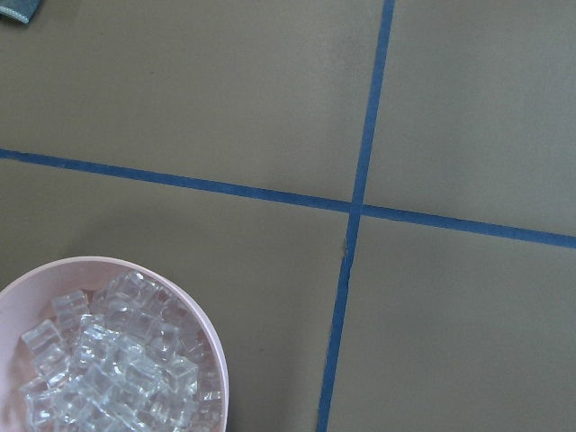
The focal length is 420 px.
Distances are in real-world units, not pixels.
> The point at x=274, y=30 from the point at x=254, y=323, distance?
about 28.3 cm
> Does the point at x=441, y=70 fall at a range of less than 30 cm from the camera?
no
> How far is the point at x=441, y=70 to the point at x=157, y=36?
about 28.2 cm
